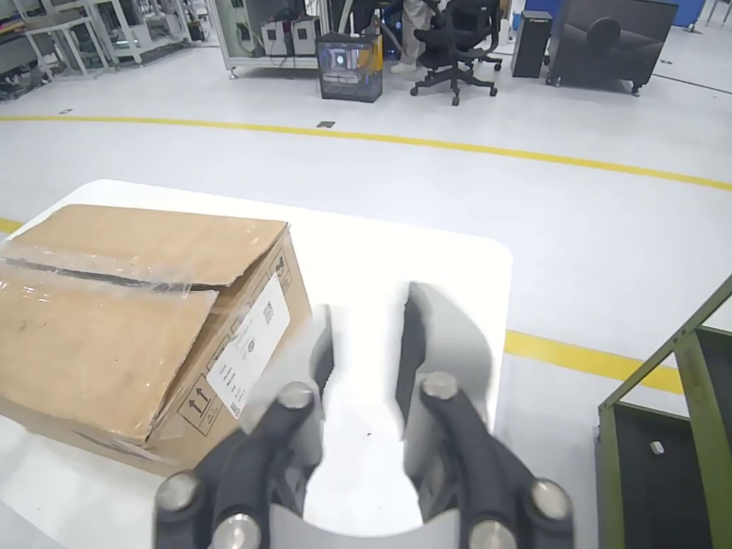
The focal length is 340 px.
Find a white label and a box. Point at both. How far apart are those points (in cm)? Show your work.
White label: at (245, 356), depth ≈ 30.8 cm
Box: at (91, 331), depth ≈ 27.3 cm
Difference across the image ≈ 12.0 cm
Depth difference = 30.8 - 27.3 = 3.5 cm
Total distance = √(difference across the image² + depth difference²) = √(12.0² + 3.5²) = 12.5 cm
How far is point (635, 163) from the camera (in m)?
2.024
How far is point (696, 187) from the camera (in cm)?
184.3
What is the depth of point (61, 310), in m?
0.291
